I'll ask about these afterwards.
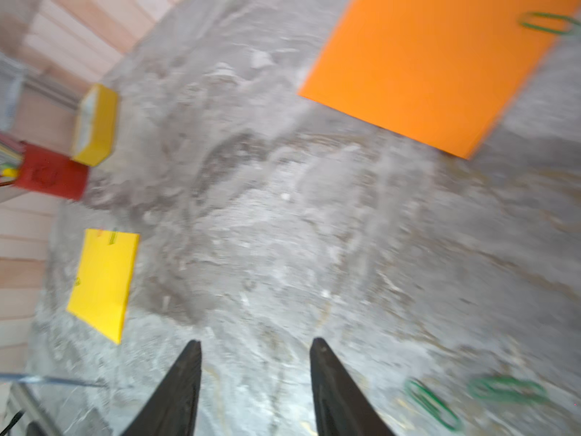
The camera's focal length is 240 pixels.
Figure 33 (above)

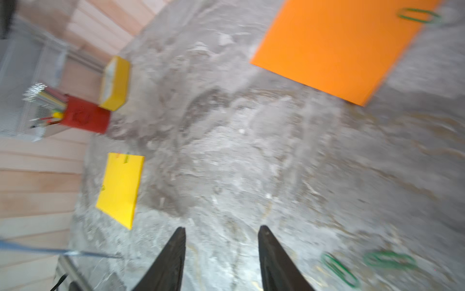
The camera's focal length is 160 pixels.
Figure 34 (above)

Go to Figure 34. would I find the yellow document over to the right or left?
left

